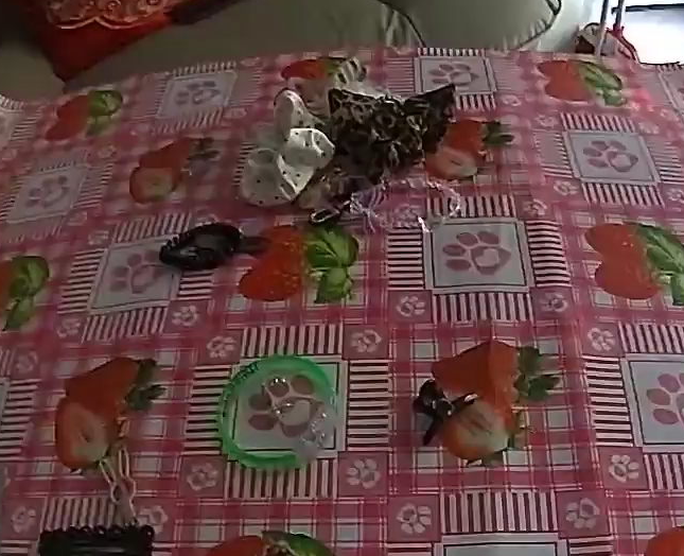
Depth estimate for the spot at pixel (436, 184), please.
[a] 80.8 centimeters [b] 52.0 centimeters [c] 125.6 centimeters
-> b
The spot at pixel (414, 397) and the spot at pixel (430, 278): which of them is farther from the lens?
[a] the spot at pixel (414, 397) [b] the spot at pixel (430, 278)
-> b
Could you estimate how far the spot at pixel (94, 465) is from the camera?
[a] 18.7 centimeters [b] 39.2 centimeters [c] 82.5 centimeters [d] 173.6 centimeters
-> b
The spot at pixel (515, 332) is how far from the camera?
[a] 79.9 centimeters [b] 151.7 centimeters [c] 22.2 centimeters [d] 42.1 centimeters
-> d
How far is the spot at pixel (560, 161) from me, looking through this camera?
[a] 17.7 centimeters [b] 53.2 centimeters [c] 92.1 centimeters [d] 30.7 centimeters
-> b
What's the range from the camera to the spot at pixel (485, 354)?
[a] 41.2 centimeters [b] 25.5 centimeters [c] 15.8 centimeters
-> a
